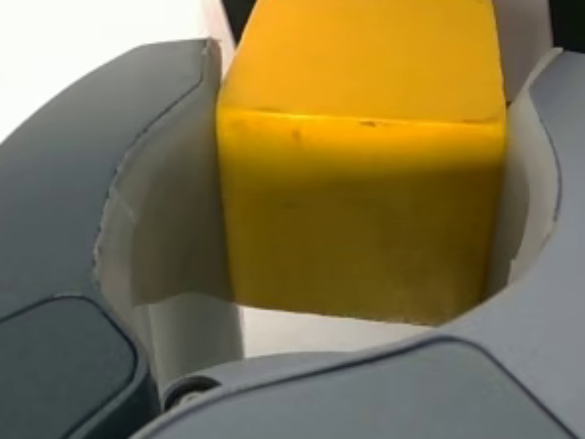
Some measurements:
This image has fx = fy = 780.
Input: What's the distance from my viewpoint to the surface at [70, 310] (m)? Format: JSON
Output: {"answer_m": 0.075}
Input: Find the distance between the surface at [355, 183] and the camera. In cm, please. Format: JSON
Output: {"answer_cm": 10.7}
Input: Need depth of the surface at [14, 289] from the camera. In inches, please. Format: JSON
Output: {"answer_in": 3.0}
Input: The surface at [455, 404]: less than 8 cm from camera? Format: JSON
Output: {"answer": true}
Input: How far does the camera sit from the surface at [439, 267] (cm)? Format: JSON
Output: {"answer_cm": 11.3}
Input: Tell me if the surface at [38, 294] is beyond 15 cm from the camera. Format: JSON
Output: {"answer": false}
